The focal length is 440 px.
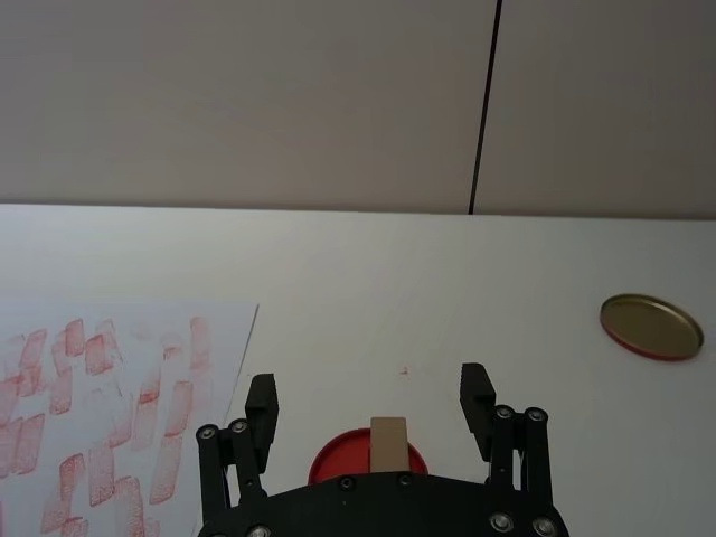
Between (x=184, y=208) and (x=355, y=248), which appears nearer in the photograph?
(x=355, y=248)

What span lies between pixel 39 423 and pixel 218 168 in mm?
263

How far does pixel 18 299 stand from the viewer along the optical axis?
0.350m

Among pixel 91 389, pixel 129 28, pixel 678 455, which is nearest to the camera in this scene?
pixel 678 455

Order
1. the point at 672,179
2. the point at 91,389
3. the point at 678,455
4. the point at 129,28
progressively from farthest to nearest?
the point at 672,179
the point at 129,28
the point at 91,389
the point at 678,455

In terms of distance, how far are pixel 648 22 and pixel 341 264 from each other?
0.298 metres

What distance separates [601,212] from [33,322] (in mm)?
503

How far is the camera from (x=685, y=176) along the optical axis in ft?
1.302

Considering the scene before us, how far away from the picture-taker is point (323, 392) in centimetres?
28.5

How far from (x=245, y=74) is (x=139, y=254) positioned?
0.184 metres

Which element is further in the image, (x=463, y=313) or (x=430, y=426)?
(x=463, y=313)

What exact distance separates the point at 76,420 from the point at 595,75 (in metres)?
0.452

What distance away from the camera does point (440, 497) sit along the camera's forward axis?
10.7cm

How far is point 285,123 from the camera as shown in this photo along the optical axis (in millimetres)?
402

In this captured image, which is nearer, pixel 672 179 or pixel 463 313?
pixel 463 313

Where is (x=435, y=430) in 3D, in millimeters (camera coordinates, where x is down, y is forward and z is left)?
(97, 264, -47)

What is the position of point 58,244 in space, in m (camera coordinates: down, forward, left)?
(-0.023, 0.404, 0.276)

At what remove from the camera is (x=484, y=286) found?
0.354m

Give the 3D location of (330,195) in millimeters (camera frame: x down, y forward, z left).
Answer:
(-74, 442, 27)

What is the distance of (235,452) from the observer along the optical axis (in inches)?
5.54

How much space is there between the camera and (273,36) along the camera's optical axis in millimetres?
358

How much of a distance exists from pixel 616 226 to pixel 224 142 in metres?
0.376

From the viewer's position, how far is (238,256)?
387 millimetres
